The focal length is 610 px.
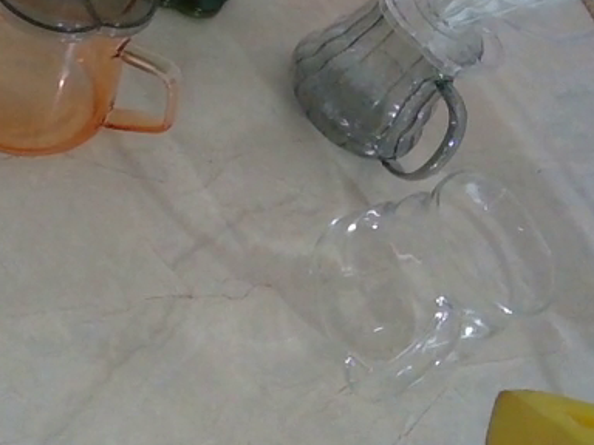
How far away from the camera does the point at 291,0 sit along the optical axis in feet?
1.583

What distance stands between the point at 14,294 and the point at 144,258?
2.65 inches

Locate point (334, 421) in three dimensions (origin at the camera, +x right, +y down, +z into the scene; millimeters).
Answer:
(19, 102, 323)

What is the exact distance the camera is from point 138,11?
0.820 ft

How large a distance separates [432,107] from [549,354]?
0.630 ft

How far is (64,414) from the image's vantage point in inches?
9.71

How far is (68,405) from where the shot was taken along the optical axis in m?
0.249

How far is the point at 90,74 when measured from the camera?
27.2 centimetres

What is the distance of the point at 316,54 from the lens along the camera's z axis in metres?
0.402

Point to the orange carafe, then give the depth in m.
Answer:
(33, 85), 0.302 m

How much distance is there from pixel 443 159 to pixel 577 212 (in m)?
0.249

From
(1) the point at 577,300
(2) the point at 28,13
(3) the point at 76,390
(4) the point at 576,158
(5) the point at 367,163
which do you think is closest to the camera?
(2) the point at 28,13

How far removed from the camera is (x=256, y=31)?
43.8 cm

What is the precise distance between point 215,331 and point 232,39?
0.706 ft

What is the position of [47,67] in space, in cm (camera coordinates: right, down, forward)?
(-11.5, -7.2, 26.5)

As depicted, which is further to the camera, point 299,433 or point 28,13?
point 299,433

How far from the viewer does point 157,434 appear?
0.266m

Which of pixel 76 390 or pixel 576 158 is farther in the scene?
pixel 576 158
